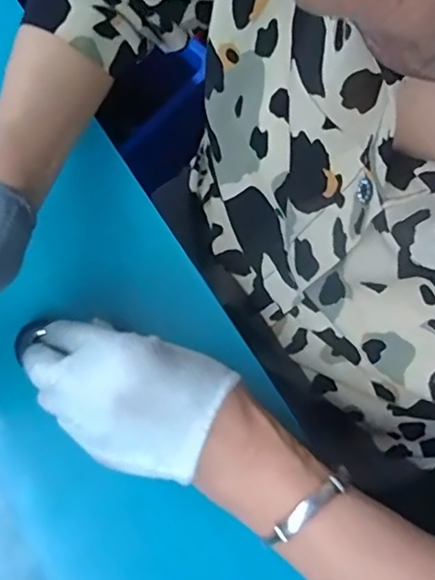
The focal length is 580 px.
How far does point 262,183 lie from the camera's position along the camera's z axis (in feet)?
1.177

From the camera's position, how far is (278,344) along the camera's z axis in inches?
18.56

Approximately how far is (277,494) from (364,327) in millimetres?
105

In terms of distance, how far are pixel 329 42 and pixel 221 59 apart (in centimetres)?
8.2

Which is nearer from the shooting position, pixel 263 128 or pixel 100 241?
pixel 263 128

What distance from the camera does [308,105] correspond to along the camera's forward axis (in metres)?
0.277

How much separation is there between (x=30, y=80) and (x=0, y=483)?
0.265 m

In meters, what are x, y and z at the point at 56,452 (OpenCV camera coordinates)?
(-0.109, 0.110, 0.390)

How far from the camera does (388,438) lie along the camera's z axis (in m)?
0.482

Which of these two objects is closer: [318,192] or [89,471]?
[318,192]

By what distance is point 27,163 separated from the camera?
1.149ft

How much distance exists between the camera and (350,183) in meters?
0.295

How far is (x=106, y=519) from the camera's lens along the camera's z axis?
38.4 cm

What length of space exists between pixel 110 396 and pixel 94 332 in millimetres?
48

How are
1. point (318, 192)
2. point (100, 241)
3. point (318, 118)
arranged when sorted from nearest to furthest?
point (318, 118) → point (318, 192) → point (100, 241)

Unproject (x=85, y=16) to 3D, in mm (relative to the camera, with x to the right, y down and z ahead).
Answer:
(-85, -177, 370)

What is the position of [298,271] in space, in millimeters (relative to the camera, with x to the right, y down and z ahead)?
(49, -11, 353)

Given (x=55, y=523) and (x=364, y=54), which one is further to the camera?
(x=55, y=523)

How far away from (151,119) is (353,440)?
1.969ft

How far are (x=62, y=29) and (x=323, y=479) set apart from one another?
1.044 feet

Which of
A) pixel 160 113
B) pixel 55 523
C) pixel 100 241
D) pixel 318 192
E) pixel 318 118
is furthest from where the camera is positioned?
pixel 160 113

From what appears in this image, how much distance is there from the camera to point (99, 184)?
17.30 inches

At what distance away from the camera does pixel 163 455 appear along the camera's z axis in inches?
13.02
